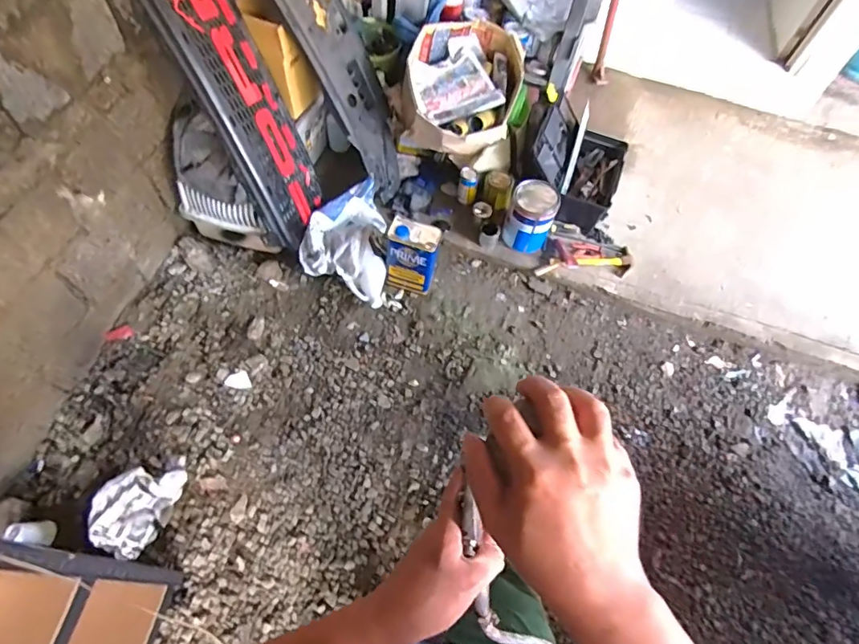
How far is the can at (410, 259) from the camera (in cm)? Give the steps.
Edge pixels: (419, 222), (400, 289)
Actual span ≈ 24.8 cm
Span in pixels = √((419 - 400)² + (289 - 222)²) = 70 px
Focal length ≈ 480 px
Distance from the camera = focal length × actual span / span in pixels = 480 × 24.8 / 70 = 170.1 cm
